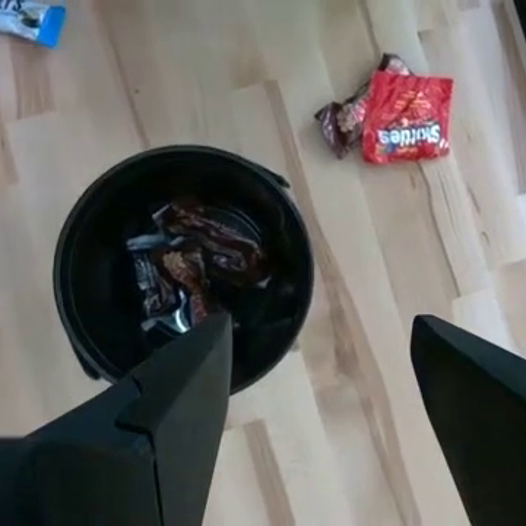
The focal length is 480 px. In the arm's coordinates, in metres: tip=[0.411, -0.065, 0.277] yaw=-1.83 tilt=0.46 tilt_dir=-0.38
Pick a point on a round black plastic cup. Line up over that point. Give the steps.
Round black plastic cup: at (171, 173)
Going straight down, the gripper lands at: (293, 318)
Gap right in the image ≈ -0.076 m
Gap up in the image ≈ 0.092 m
Image right, in the arm's axes = (cos(yaw), sin(yaw)) = (cos(-1.83), sin(-1.83)) = (-0.256, -0.967)
Image up, in the arm's axes = (-sin(yaw), cos(yaw)) = (0.967, -0.256)
Move = gap right * image right + gap up * image up = -0.076 * (-0.256, -0.967) + 0.092 * (0.967, -0.256) = (0.108, 0.050) m
New position = tip + move = (0.411, -0.065) + (0.108, 0.050) = (0.519, -0.015) m
Length of the move = sqrt(0.108^2 + 0.050^2) = 0.119 m
Lined up to begin with (within 0.02 m)? 0.119 >= 0.02, so no
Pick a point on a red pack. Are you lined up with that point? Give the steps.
Red pack: at (405, 136)
Going straight down, the gripper lands at: (293, 318)
Gap right in the image ≈ 0.099 m
Gap up in the image ≈ 0.146 m
Image right, in the arm's axes = (cos(yaw), sin(yaw)) = (cos(-1.83), sin(-1.83)) = (-0.256, -0.967)
Image up, in the arm's axes = (-sin(yaw), cos(yaw)) = (0.967, -0.256)
Move = gap right * image right + gap up * image up = 0.099 * (-0.256, -0.967) + 0.146 * (0.967, -0.256) = (0.116, -0.133) m
New position = tip + move = (0.411, -0.065) + (0.116, -0.133) = (0.527, -0.198) m
Length of the move = sqrt(0.116^2 + (-0.133)^2) = 0.176 m
Lined up (within 0.02 m)? 0.176 >= 0.02, so no
